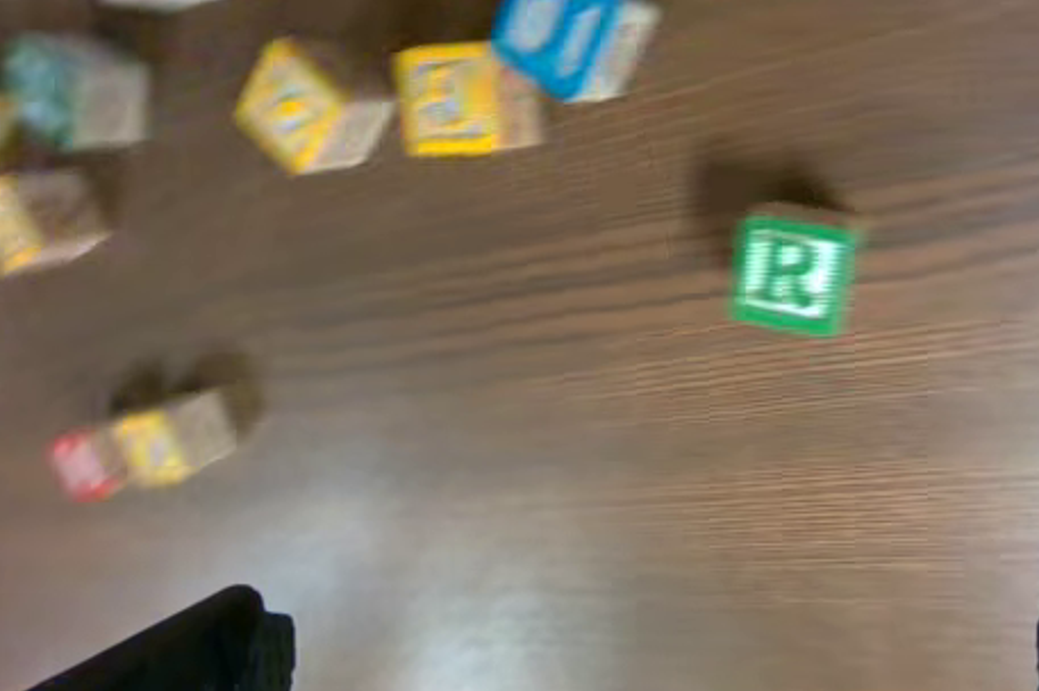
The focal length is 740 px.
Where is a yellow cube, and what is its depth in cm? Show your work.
Position in the image: (467, 101)
Edges: (463, 45), (473, 153)
Size in pixels = √((473 − 463)² + (153 − 45)²) = 108 px
True size ≈ 3.1 cm
Distance = focal length × true size / size in pixels = 740 × 3.1 / 108 = 21.2 cm
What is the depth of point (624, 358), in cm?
26.6
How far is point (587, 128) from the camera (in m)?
0.242
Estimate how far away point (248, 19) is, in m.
0.269
